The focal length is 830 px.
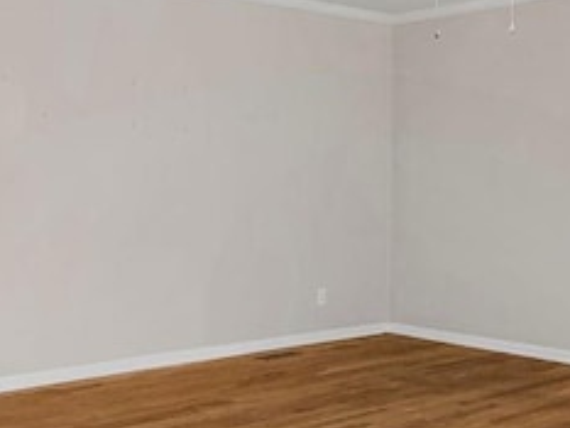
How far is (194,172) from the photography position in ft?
18.3

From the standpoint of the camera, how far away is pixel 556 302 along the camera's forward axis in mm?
6176

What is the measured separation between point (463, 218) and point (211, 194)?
2031mm

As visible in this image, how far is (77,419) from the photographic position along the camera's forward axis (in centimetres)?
409

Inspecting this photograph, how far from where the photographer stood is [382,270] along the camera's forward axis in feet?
22.9

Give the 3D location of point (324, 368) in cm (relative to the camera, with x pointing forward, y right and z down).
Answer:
(558, 22, 100)

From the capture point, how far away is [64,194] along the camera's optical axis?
484 centimetres

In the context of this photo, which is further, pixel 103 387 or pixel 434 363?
pixel 434 363

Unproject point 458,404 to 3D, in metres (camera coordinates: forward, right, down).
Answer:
(4.83, 0.90, 1.03)

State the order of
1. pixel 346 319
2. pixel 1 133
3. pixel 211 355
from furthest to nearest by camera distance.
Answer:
pixel 346 319 → pixel 211 355 → pixel 1 133

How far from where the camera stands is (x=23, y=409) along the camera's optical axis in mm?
4202

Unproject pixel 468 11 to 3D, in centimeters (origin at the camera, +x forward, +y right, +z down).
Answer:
(653, 131, -150)

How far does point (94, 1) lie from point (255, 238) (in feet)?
6.66

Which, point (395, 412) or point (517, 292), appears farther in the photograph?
point (517, 292)

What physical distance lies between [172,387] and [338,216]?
2254 millimetres

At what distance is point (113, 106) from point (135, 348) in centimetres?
154

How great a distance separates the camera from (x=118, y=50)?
5079 mm

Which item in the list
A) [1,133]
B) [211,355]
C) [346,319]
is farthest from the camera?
[346,319]

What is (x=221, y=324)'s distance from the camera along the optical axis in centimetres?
575

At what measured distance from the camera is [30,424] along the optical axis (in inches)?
156

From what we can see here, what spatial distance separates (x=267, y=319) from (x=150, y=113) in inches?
69.0

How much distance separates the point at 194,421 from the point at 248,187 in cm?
213

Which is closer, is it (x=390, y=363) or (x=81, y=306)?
(x=81, y=306)
